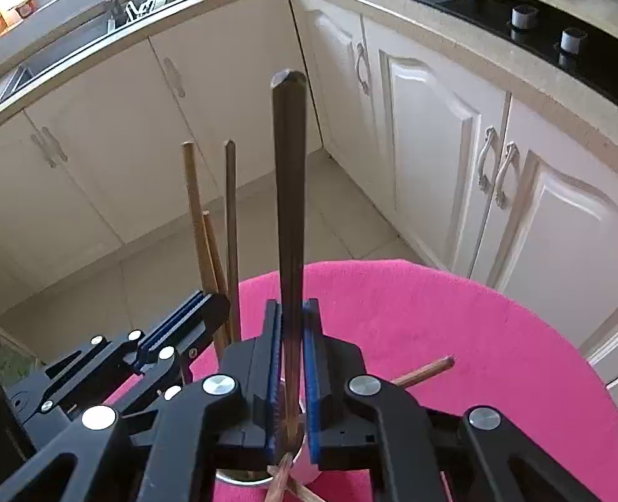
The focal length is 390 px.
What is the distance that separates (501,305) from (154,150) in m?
1.090

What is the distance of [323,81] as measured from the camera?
1096 millimetres

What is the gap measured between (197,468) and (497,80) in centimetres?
55.6

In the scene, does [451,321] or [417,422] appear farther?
[451,321]

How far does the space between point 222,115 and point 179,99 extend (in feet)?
0.515

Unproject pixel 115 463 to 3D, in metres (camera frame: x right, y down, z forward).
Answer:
(-0.036, 0.042, 0.059)

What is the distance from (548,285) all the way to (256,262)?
0.918 metres

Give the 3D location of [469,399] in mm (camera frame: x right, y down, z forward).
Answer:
(138, 131, 296)

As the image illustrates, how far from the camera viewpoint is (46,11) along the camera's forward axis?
3.321 ft

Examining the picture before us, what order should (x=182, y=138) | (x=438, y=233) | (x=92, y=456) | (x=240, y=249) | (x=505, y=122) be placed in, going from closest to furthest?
(x=92, y=456)
(x=505, y=122)
(x=438, y=233)
(x=182, y=138)
(x=240, y=249)

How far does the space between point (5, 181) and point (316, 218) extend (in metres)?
1.061

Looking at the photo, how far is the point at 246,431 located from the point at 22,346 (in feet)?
4.428

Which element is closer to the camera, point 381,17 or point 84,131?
point 381,17

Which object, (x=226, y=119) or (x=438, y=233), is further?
(x=226, y=119)

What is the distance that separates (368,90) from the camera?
86.5cm

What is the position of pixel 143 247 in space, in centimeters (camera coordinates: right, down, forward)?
(-62.4, -0.4, 137.0)

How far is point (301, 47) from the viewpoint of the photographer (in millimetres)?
1081

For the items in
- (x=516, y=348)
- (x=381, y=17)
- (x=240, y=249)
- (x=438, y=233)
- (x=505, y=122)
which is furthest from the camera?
(x=240, y=249)

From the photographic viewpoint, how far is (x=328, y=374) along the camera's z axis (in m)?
0.090

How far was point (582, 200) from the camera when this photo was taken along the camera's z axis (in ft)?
1.390

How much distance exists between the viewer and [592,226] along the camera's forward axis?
42.3cm

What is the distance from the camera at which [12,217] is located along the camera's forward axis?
3.280ft

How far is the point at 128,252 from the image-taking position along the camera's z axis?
136.4 cm
